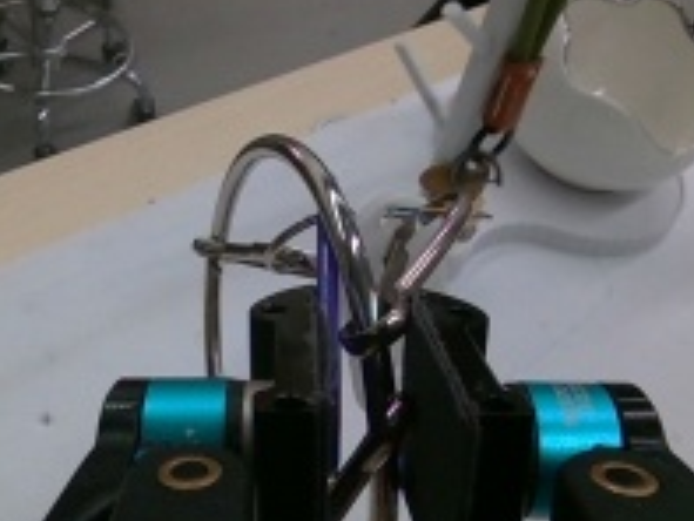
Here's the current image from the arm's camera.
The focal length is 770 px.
I want to know how far point (x=664, y=100) is from the camera. In cm, please. -> From the viewpoint of this photo, point (x=664, y=100) is 51.5 centimetres away.
I want to know how far point (x=361, y=156) is from the camera. In cm, please. -> From the viewpoint of this photo, point (x=361, y=156) is 49.8 centimetres away.
I want to know how far point (x=621, y=448) is from the camera. In cm, please. -> From the viewpoint of this photo, point (x=621, y=448) is 7.5 centimetres away.
I want to know how far point (x=220, y=420) is from the camera. In cm, please. -> From the viewpoint of this photo, point (x=220, y=420) is 8.2 centimetres away.
